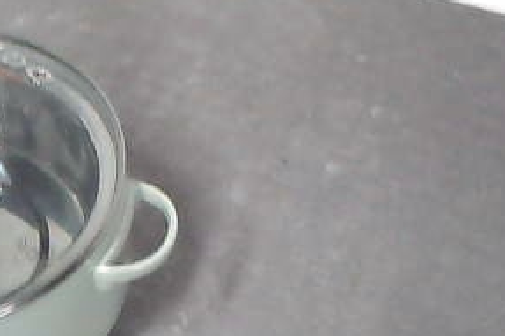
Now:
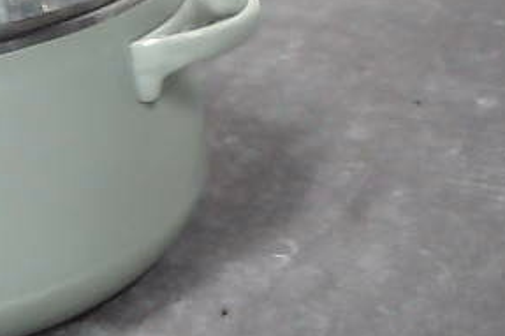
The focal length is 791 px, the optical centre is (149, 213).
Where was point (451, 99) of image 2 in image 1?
[308, 160]
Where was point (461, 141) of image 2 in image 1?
[307, 213]
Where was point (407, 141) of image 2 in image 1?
[271, 208]
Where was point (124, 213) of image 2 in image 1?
out of view
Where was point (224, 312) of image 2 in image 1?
out of view
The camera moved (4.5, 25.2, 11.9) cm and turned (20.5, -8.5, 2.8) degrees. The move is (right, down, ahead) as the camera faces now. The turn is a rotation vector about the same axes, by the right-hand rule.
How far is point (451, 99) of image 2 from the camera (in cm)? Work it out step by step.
Same point in image 1: (308, 160)
Lens distortion: small
Without the rotation = (308, 160) rotated by (-20.5, 8.5, -2.8) degrees = (450, 443)
Disparity in y = 443 - 99 = 344 px
Pixels from centre = 443 - 213 = 230 px
Depth = (focal length * move down - pixels from centre * move ahead) / disparity = (791 * 25.2 - 230 * 11.9) / 344 = (19933.2 - 2737) / 344 = 17196.2 / 344 = 50.0 cm
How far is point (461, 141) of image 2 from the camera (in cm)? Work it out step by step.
Same point in image 1: (307, 213)
Lens distortion: small
Without the rotation = (307, 213) rotated by (-20.5, 8.5, -2.8) degrees = (458, 504)
Disparity in y = 504 - 141 = 363 px
Pixels from centre = 504 - 213 = 291 px
Depth = (focal length * move down - pixels from centre * move ahead) / disparity = (791 * 25.2 - 291 * 11.9) / 363 = (19933.2 - 3462.9) / 363 = 16470.3 / 363 = 45.4 cm
